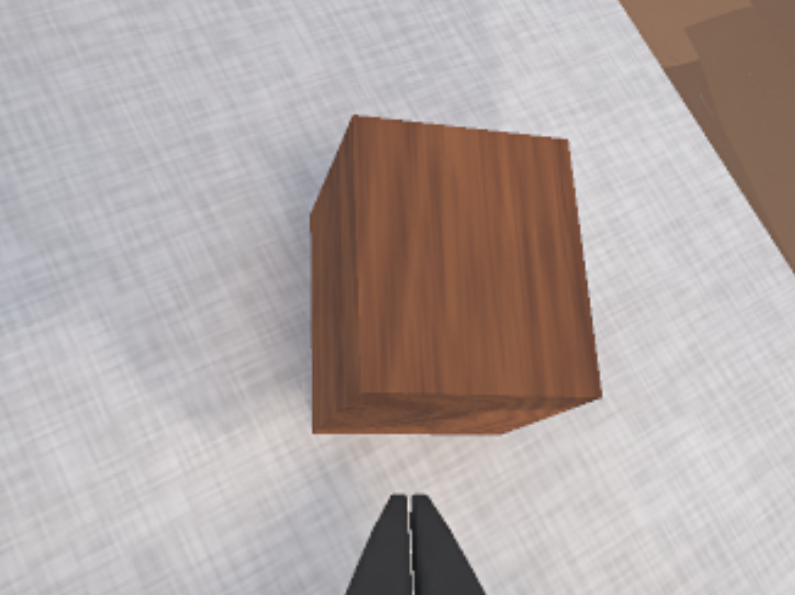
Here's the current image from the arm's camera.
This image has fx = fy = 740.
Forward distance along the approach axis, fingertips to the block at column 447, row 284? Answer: Close to 2.6 cm.
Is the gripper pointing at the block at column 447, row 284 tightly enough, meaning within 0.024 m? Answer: no
